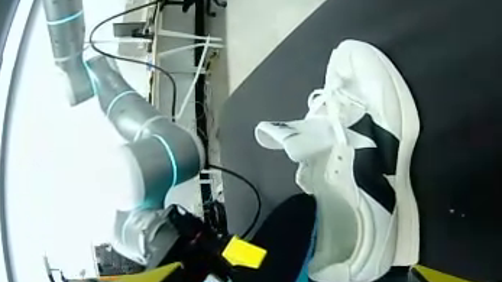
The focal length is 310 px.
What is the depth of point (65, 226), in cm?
242.3
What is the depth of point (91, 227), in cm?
256.9
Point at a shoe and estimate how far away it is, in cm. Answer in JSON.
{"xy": [350, 148], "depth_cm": 29.1}
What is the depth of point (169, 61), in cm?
335.3
